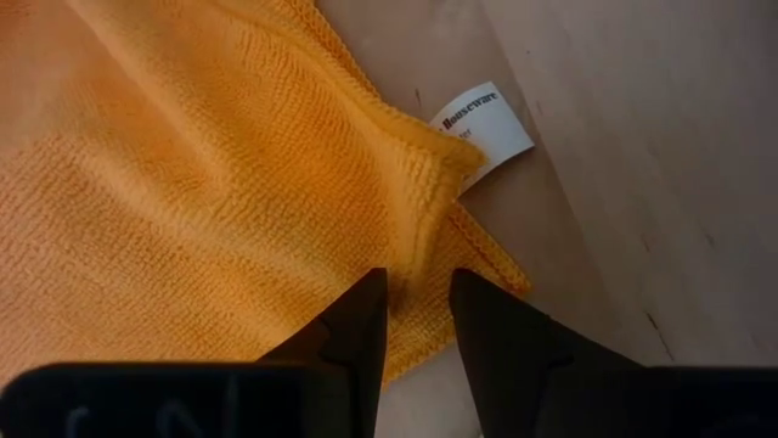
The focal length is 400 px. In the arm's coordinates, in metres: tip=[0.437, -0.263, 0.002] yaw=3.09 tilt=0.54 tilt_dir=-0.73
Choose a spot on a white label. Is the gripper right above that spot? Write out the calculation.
White label: pixel (479, 119)
Spot straight below the gripper: (428, 290)
Gap right in the image ~ 0.016 m
Gap up in the image ~ 0.044 m
Image right, in the arm's axes = (cos(yaw), sin(yaw)) = (cos(3.09), sin(3.09)) = (-0.999, 0.052)
Image up, in the arm's axes = (-sin(yaw), cos(yaw)) = (-0.052, -0.999)
Move = gap right * image right + gap up * image up = 0.016 * (-0.999, 0.052) + 0.044 * (-0.052, -0.999) = (-0.018, -0.043) m
New position = tip + move = (0.437, -0.263) + (-0.018, -0.043) = (0.419, -0.306) m
Length of the move = sqrt((-0.018)**2 + (-0.043)**2) = 0.047 m
Lined up (within 0.02 m)? 0.047 >= 0.02, so no
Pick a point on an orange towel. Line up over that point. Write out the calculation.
Orange towel: pixel (220, 180)
Spot straight below the gripper: (428, 290)
Gap right in the image ~ -0.050 m
Gap up in the image ~ 0.030 m
Image right, in the arm's axes = (cos(yaw), sin(yaw)) = (cos(3.09), sin(3.09)) = (-0.999, 0.052)
Image up, in the arm's axes = (-sin(yaw), cos(yaw)) = (-0.052, -0.999)
Move = gap right * image right + gap up * image up = -0.050 * (-0.999, 0.052) + 0.030 * (-0.052, -0.999) = (0.048, -0.033) m
New position = tip + move = (0.437, -0.263) + (0.048, -0.033) = (0.485, -0.296) m
Length of the move = sqrt(0.048**2 + (-0.033)**2) = 0.058 m
Lined up already (within 0.02 m)? 0.058 >= 0.02, so no
